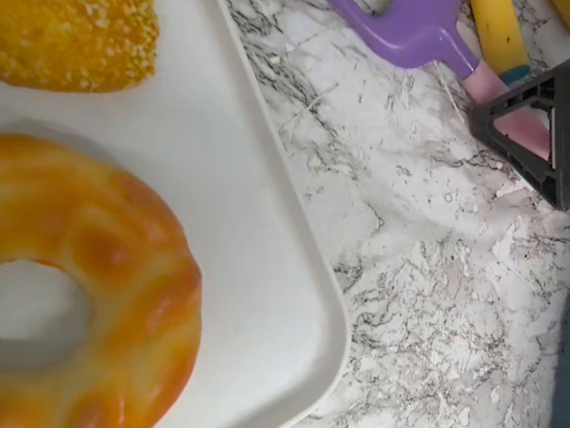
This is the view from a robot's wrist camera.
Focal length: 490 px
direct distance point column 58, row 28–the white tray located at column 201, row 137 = 5.7 centimeters
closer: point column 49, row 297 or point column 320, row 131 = point column 49, row 297
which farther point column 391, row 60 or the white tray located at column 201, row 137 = point column 391, row 60
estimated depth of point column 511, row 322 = 26.7 centimeters
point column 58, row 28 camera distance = 18.8 centimeters
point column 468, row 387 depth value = 25.0 centimeters
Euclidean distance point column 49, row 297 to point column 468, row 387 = 19.7 centimeters
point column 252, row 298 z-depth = 21.9 centimeters
